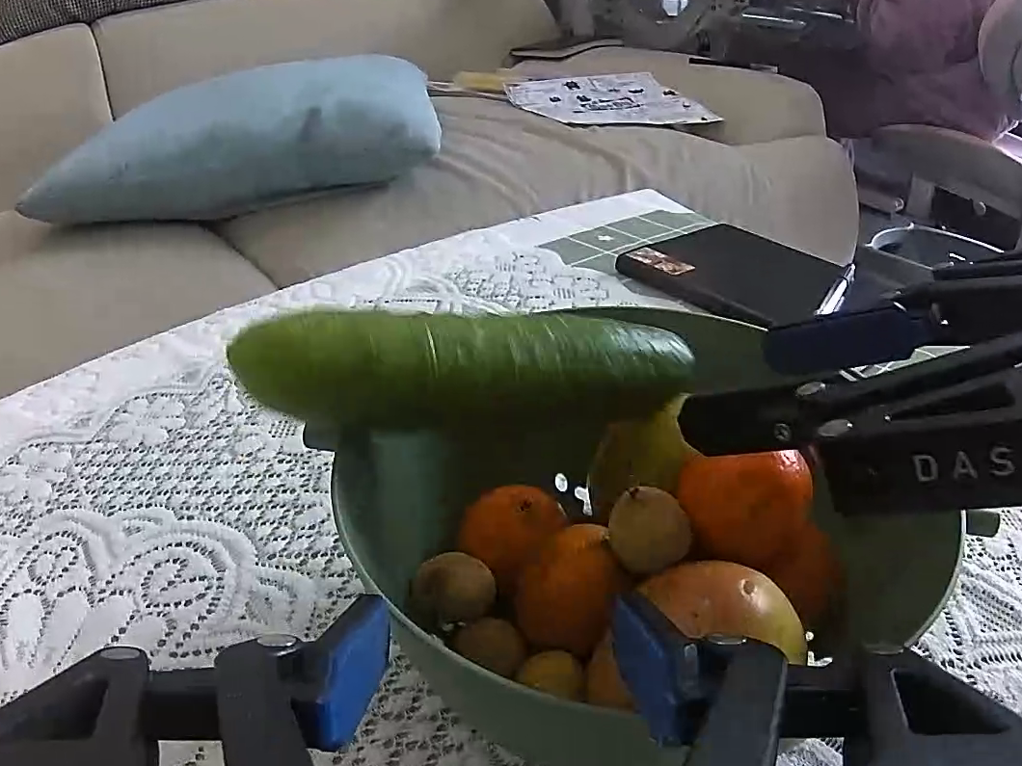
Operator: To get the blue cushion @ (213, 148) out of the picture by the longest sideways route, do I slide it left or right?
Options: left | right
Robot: right
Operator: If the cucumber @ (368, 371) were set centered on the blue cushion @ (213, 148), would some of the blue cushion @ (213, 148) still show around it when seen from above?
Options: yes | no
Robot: yes
